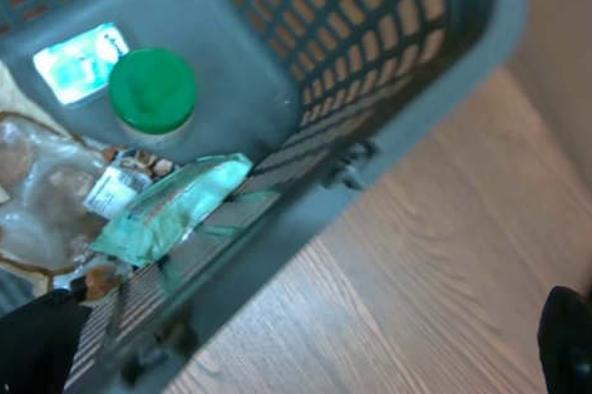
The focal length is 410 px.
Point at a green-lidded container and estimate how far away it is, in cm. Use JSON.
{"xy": [151, 82], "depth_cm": 31.5}
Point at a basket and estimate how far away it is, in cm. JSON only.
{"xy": [338, 37], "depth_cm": 34.2}
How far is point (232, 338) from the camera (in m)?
0.407
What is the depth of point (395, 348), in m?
0.456
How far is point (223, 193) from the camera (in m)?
0.336
